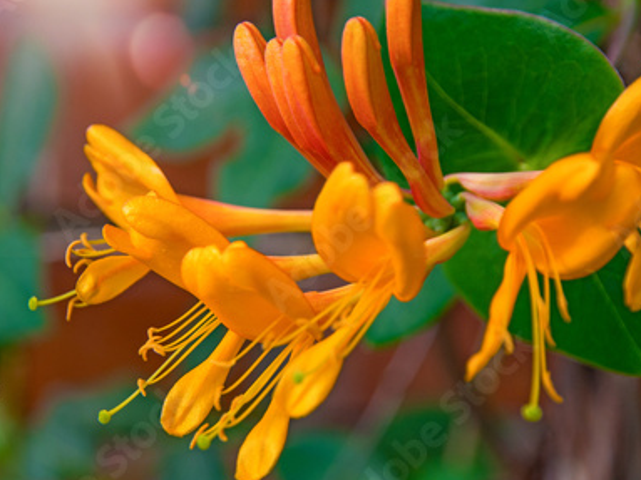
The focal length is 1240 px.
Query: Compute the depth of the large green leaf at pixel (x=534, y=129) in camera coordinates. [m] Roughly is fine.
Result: ~0.15 meters
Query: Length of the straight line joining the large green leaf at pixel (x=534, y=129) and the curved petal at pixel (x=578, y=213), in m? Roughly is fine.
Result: ~0.03 meters
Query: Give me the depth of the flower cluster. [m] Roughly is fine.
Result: ~0.12 meters
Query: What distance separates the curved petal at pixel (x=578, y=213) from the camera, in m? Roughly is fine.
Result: ~0.12 meters
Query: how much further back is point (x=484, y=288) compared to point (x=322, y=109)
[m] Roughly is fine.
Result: ~0.03 meters
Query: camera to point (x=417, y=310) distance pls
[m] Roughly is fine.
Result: ~0.20 meters
